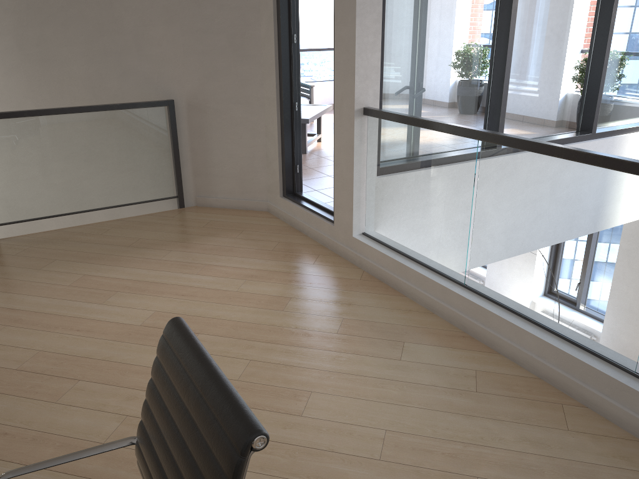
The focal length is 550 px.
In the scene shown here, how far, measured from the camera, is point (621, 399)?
2.34 m

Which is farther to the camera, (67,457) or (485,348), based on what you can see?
(485,348)

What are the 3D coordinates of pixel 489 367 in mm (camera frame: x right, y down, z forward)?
(854, 641, 2781)

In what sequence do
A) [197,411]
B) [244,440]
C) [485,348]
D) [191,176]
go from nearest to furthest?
[244,440] < [197,411] < [485,348] < [191,176]

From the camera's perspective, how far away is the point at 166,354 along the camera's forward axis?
121cm

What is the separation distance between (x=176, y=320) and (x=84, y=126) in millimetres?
3902

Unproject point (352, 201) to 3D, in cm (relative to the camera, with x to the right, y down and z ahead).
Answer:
(23, -27, 387)

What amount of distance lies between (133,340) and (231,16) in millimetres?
2879

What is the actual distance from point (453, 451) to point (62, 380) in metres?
1.86

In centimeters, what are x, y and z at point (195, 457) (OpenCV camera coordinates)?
(-23, 41, 103)

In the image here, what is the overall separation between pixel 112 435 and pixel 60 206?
2928 millimetres

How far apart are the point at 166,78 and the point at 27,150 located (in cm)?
131

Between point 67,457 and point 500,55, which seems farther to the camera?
point 500,55

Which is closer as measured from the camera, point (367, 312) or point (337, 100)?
point (367, 312)

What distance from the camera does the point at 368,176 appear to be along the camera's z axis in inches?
150

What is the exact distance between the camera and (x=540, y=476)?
82.9 inches

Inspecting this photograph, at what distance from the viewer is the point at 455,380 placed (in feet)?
8.80

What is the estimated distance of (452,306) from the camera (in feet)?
10.4

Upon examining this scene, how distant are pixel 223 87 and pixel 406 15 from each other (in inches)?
69.8

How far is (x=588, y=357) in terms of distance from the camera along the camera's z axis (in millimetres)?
2500

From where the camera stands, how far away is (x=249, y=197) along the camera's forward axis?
202 inches

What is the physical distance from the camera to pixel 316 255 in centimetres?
414

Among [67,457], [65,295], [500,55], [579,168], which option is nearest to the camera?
[67,457]
